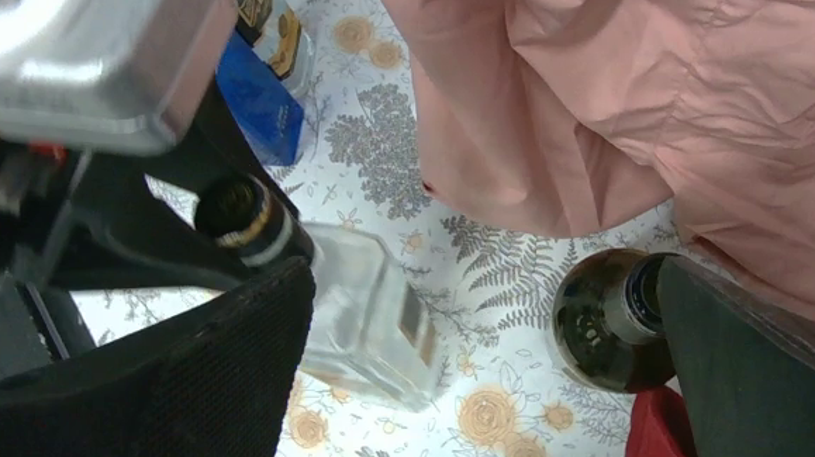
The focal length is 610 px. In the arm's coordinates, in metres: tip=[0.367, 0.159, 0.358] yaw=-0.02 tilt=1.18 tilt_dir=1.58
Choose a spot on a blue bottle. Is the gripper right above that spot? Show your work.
Blue bottle: pixel (268, 111)
Going straight down, the gripper lands at: (521, 350)
Gap right in the image ≈ -0.200 m
Gap up in the image ≈ 0.185 m
Image right, in the arm's axes = (cos(yaw), sin(yaw)) = (cos(-0.02), sin(-0.02)) = (1.000, -0.020)
Image up, in the arm's axes = (-sin(yaw), cos(yaw)) = (0.020, 1.000)
Move = gap right · image right + gap up · image up = -0.200 · (1.000, -0.020) + 0.185 · (0.020, 1.000) = (-0.196, 0.189) m
Target = tip + move = (0.367, 0.159) + (-0.196, 0.189) = (0.171, 0.348) m
Length of the move = √((-0.196)² + 0.189²) = 0.272 m
Lined up (within 0.02 m)? 0.272 ≥ 0.02, so no
